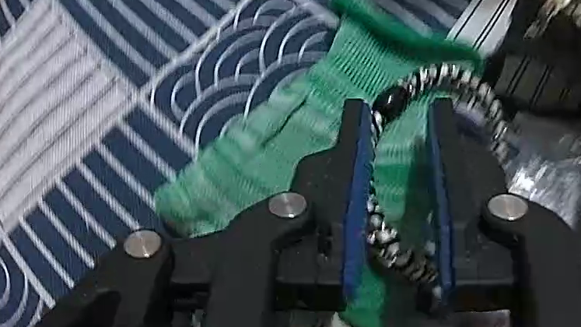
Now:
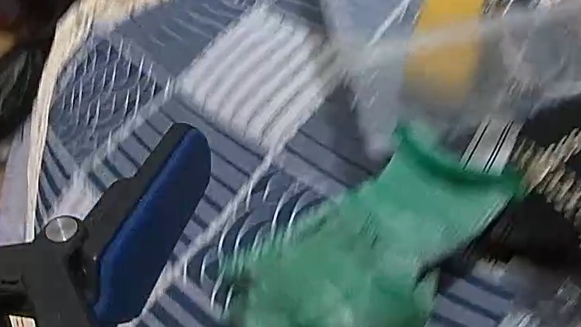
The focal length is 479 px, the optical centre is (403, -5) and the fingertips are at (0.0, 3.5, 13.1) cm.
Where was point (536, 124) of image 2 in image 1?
out of view
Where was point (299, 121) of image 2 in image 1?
out of view
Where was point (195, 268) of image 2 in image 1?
[165, 93]
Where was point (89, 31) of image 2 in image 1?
out of view
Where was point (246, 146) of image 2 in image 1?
out of view
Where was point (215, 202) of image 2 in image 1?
[199, 23]
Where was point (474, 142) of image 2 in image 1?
out of view
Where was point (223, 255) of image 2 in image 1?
[199, 80]
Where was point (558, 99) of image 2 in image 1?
out of view
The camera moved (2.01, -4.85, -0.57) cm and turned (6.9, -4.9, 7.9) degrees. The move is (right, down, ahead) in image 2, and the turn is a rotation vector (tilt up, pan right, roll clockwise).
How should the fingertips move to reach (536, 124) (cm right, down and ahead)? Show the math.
In image 1: out of view, so can't triangulate
Estimated depth ~ 17.1 cm
Right of the camera ~ 5.0 cm
Down from the camera ~ 4.9 cm
Offset = (right, down, depth) - fingertips = (5.0, 4.9, 17.1) - (0.0, 3.5, 13.1) = (5.0, 1.4, 4.0) cm
Between the fingers? no
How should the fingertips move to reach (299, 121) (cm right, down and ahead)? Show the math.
In image 1: out of view, so can't triangulate
Estimated depth ~ 21.9 cm
Right of the camera ~ -5.0 cm
Down from the camera ~ 6.0 cm
Offset = (right, down, depth) - fingertips = (-5.0, 6.0, 21.9) - (0.0, 3.5, 13.1) = (-5.0, 2.5, 8.8) cm
Between the fingers? no
